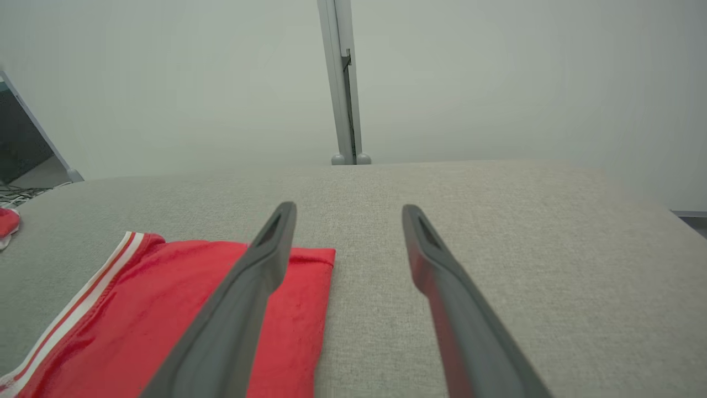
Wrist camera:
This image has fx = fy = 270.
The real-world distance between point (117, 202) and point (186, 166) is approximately 0.450 meters.
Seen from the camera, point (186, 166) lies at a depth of 0.837 meters.
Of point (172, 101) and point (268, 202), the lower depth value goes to point (268, 202).
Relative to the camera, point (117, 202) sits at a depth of 0.421 meters.
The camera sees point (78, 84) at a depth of 0.721 meters.
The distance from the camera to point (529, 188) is 0.340 meters.
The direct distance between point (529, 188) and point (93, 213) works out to 0.622 meters.
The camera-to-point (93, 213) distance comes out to 0.399 meters.
